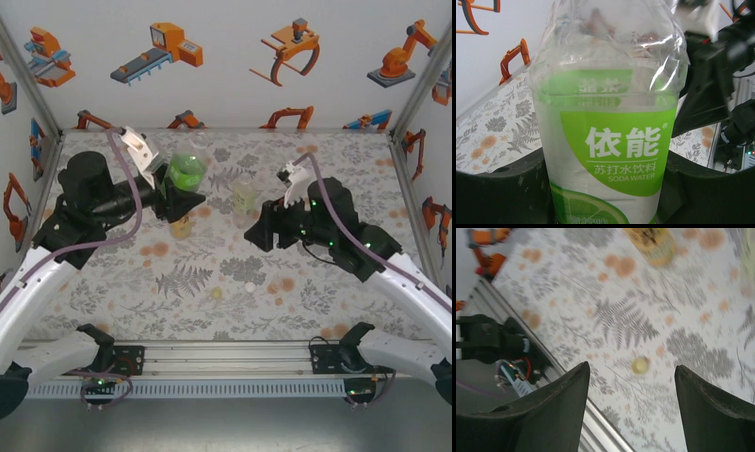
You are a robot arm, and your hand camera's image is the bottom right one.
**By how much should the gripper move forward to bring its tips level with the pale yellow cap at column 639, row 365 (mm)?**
Approx. 149 mm.

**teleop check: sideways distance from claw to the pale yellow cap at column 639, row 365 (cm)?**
Probably 1.1 cm right.

